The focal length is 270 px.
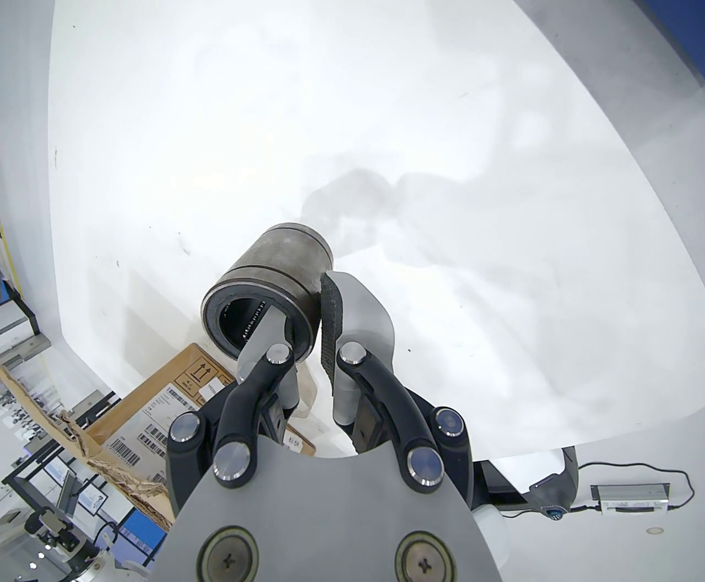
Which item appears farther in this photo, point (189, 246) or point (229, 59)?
point (189, 246)

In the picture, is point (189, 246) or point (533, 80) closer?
point (533, 80)

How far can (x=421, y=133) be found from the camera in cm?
15.3

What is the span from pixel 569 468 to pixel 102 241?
110.7 cm

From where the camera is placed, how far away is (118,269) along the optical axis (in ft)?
1.183

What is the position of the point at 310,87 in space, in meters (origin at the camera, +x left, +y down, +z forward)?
(0.016, -0.122, 0.164)

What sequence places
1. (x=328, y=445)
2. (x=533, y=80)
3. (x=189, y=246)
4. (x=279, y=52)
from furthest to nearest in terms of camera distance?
(x=328, y=445) > (x=189, y=246) > (x=279, y=52) > (x=533, y=80)

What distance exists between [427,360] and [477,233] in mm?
116

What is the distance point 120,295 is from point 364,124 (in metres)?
0.429

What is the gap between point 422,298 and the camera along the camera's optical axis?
7.91 inches

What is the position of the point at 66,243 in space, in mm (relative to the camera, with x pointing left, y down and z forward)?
(411, -58, 391)

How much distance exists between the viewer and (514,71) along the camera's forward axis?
0.123m

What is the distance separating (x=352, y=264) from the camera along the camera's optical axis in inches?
8.36

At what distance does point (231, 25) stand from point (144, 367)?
54.8cm

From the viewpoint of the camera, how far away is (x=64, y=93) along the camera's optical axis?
24.6 cm

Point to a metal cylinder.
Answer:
(275,263)

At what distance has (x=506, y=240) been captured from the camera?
6.29 inches

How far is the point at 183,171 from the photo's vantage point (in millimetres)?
235
